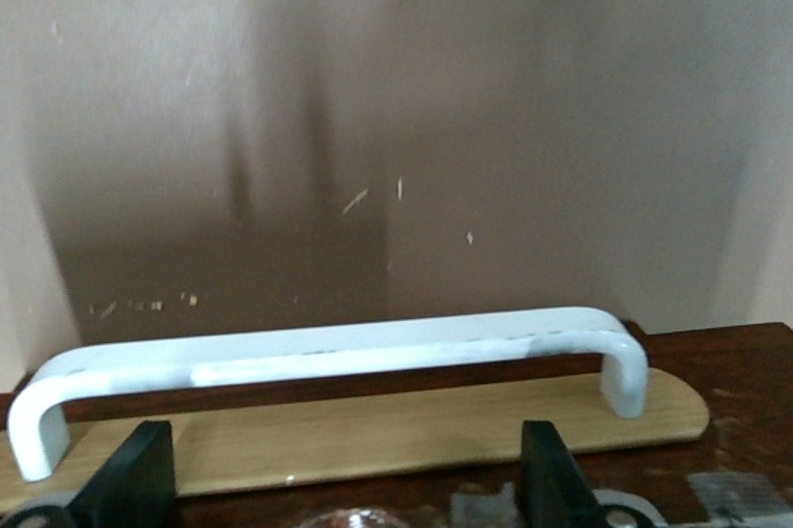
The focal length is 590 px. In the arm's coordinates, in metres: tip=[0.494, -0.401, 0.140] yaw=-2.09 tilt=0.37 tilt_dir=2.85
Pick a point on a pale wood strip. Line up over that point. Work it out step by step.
Pale wood strip: pixel (348, 437)
Going straight down, the gripper lands at: (335, 213)
Gap right in the picture ≈ 0.001 m
Gap up in the picture ≈ -0.018 m
Picture right, in the arm's axes = (cos(yaw), sin(yaw)) = (cos(-2.09), sin(-2.09)) = (-0.496, -0.868)
Picture up, in the arm's axes = (-sin(yaw), cos(yaw)) = (0.868, -0.496)
Move = gap right × picture right + gap up × picture up = 0.001 × (-0.496, -0.868) + (-0.018) × (0.868, -0.496) = (-0.016, 0.008) m
Goal = tip + move = (0.494, -0.401) + (-0.016, 0.008) = (0.478, -0.393) m
Length of the move = √((-0.016)² + 0.008²) = 0.018 m
Lined up already (within 0.02 m)? 0.018 < 0.02, so yes
